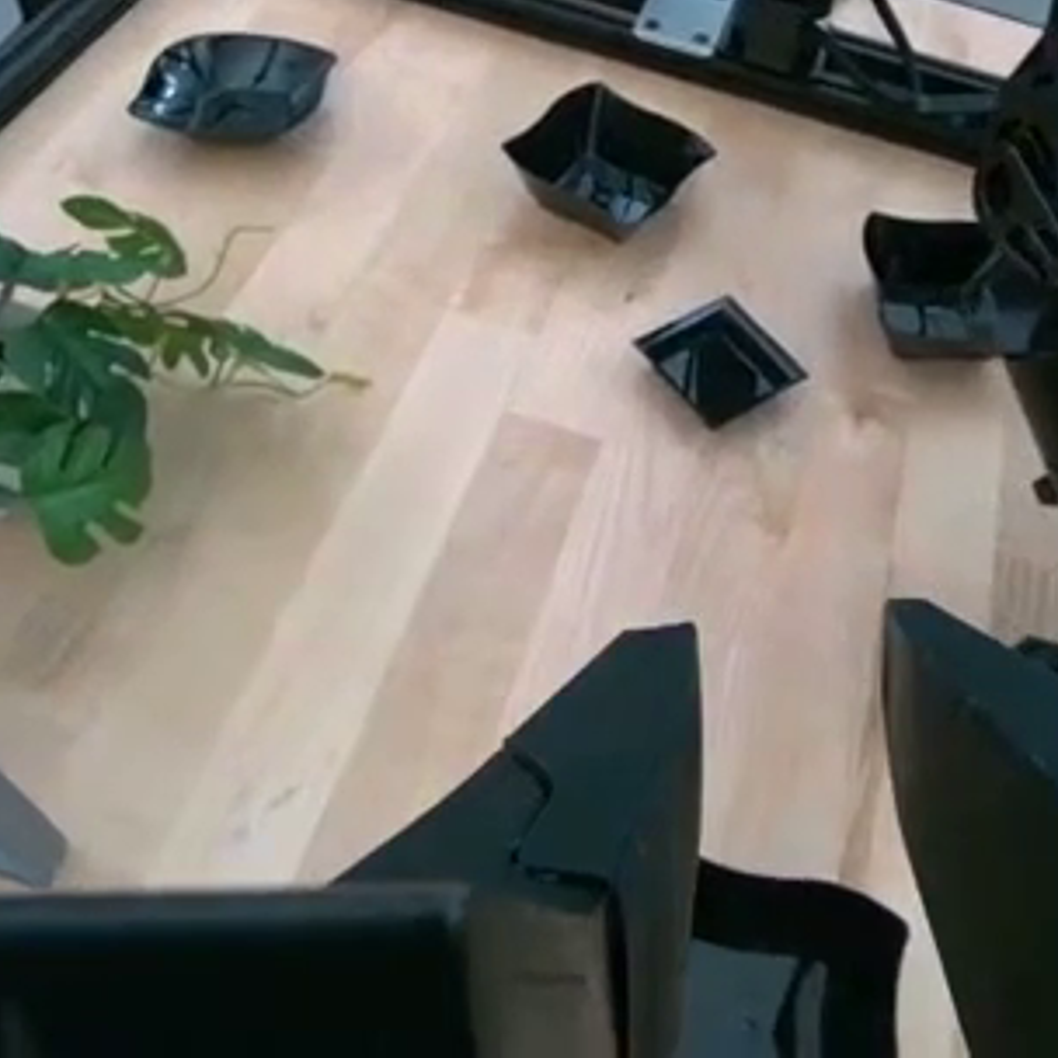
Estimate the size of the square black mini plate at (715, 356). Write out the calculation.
Real span ~ 5.8 cm
Opposite edges: (688, 315), (756, 407)
Span in the image = sqrt((756 - 688)**2 + (407 - 315)**2) = 114 px
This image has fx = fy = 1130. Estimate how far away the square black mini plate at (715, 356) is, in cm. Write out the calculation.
Depth = focal length * real span / span in the image = 1130 * 5.8 / 114 = 57.5 cm
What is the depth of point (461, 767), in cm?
42.0
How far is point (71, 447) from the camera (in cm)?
37.8
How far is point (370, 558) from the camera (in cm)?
46.6
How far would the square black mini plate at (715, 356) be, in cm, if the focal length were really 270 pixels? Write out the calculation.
Depth = focal length * real span / span in the image = 270 * 5.8 / 114 = 13.7 cm
